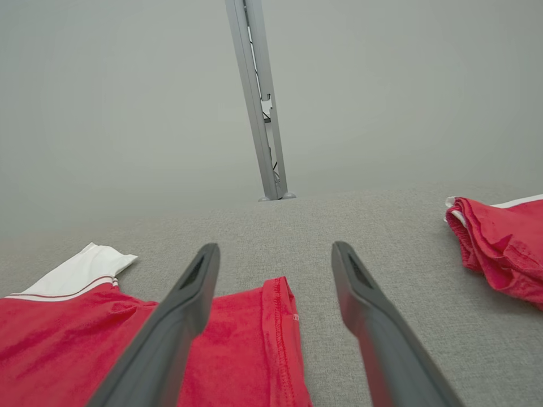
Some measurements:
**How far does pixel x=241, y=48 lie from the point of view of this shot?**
65.2 centimetres

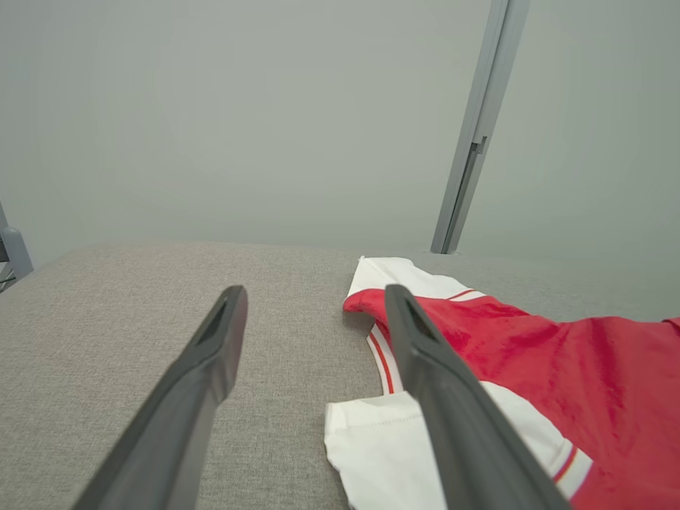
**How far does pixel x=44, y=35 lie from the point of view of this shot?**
59.3 centimetres

